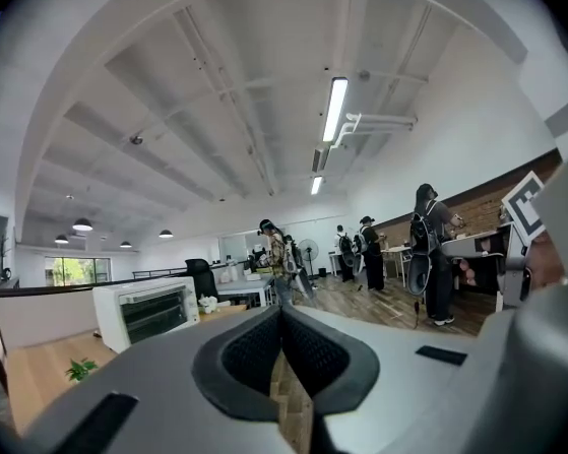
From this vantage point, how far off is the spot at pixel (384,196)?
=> 319.7 cm
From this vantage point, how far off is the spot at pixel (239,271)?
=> 251.9 cm
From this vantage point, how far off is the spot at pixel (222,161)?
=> 348.8 cm
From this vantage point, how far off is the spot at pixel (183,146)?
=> 267.6 cm
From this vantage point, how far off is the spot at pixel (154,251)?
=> 462.8 cm
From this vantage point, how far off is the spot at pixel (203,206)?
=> 527.4 cm
